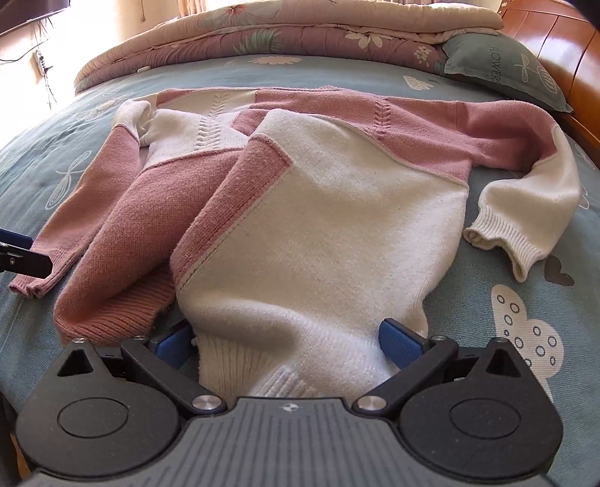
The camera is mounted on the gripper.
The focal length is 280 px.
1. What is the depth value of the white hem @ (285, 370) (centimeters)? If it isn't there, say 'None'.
10.7
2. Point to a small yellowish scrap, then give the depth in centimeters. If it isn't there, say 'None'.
None
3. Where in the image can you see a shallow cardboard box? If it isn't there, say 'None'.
None
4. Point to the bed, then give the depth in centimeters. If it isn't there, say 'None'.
(481, 299), 15.8 cm
